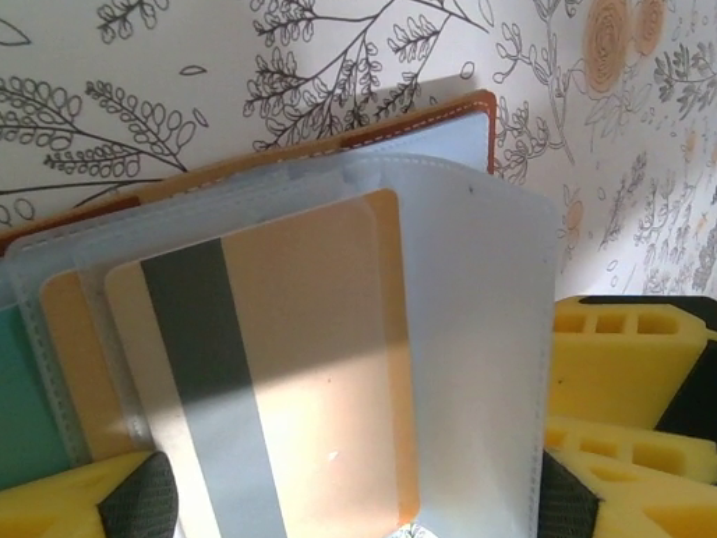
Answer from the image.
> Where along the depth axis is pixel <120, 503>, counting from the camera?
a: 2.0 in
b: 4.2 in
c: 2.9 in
c: 2.9 in
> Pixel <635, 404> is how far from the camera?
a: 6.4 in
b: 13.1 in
a: 6.4 in
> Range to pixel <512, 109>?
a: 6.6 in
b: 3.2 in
a: 6.6 in
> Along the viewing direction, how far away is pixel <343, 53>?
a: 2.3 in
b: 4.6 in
b: 4.6 in
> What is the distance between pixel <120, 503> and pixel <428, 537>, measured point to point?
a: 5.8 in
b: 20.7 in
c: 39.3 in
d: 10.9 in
a: 5.8 in
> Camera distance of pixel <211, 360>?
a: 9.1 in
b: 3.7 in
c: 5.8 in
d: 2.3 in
b: 3.7 in
